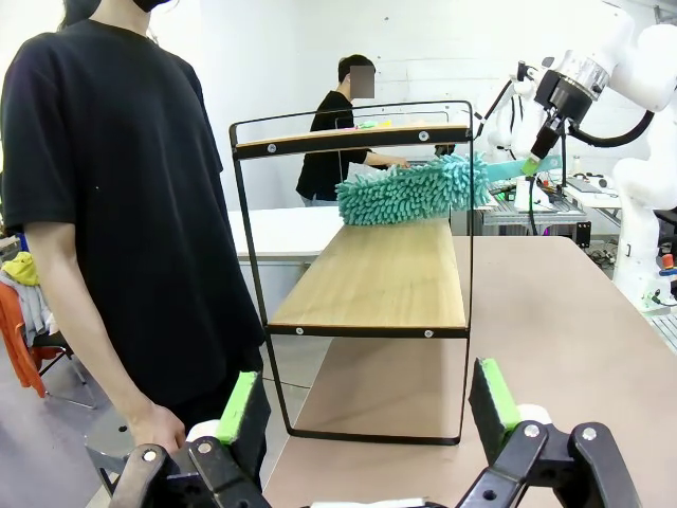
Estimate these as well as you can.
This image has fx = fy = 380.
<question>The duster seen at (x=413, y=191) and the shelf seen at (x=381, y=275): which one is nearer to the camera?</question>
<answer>The shelf.</answer>
